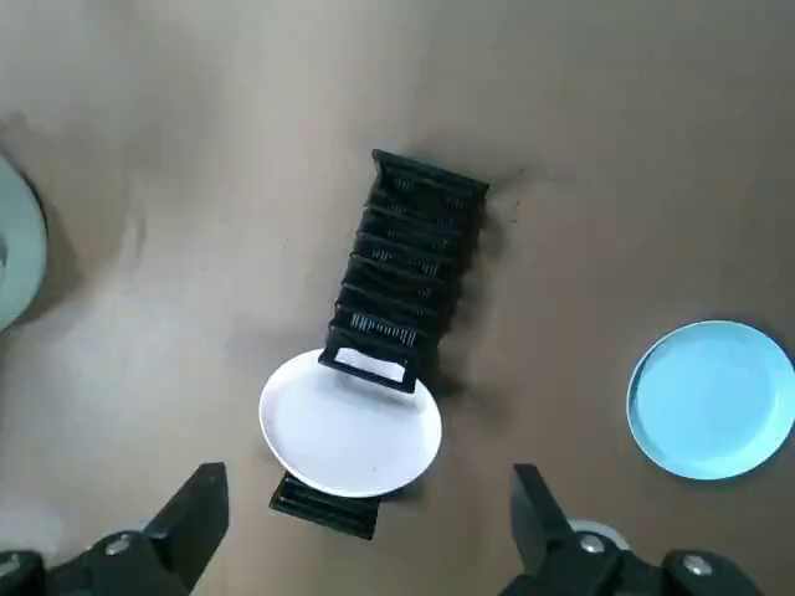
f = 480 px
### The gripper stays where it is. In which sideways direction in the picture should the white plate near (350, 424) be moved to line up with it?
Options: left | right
right

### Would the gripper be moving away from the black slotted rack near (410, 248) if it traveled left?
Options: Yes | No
Yes

